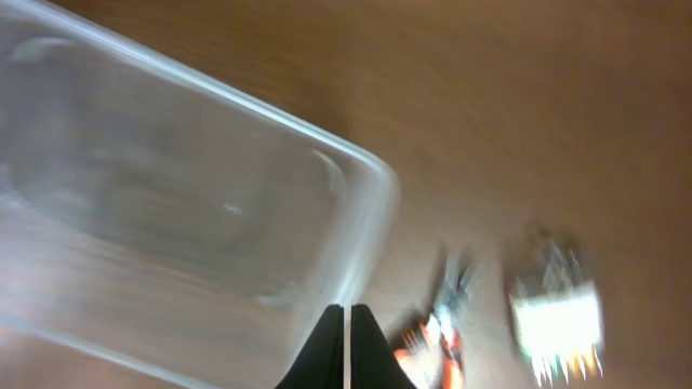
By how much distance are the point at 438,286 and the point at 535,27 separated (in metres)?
0.23

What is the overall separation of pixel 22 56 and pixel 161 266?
202mm

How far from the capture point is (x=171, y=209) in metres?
0.30

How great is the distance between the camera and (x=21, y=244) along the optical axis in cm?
30.7

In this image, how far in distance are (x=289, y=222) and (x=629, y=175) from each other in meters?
0.30

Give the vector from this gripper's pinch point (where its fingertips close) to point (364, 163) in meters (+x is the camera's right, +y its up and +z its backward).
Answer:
(0.019, 0.060, -0.206)

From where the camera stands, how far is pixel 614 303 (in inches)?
13.00

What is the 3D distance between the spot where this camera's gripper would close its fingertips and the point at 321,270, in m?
0.23

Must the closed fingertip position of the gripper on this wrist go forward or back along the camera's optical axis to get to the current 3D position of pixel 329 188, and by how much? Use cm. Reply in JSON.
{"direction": "forward", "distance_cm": 20.9}

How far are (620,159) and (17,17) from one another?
51.0cm

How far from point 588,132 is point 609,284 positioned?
14.6 cm

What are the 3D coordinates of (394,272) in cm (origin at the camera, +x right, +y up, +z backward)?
(4.7, -7.2, -32.0)

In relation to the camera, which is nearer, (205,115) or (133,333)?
(205,115)

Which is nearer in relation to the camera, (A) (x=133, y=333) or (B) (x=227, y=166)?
(B) (x=227, y=166)

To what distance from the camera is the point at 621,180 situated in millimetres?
309

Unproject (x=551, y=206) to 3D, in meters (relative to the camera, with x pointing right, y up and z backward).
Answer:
(0.187, -0.012, -0.311)

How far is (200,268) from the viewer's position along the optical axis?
0.32 m

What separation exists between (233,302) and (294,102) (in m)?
0.19

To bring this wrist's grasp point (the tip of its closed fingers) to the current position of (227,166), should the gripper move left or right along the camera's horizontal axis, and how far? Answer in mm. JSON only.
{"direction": "left", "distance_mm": 98}

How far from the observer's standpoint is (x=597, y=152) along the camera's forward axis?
303 millimetres

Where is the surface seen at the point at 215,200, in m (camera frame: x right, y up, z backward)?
(-0.110, -0.006, -0.304)

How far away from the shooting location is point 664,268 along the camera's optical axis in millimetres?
325

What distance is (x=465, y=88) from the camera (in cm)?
29.1

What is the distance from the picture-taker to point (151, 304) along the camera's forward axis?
1.051 feet

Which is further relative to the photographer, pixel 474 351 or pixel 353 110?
pixel 474 351
